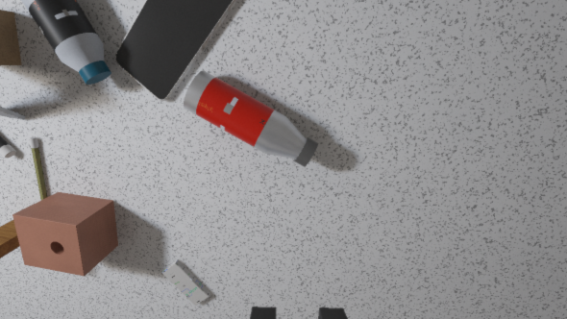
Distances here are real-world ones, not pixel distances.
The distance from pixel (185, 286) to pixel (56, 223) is 189 millimeters.
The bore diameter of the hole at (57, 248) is 19 millimeters.
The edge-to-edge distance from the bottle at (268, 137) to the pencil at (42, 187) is 231 millimeters.
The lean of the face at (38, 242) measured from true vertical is 90°.
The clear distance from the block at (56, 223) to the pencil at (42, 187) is 16 millimeters.
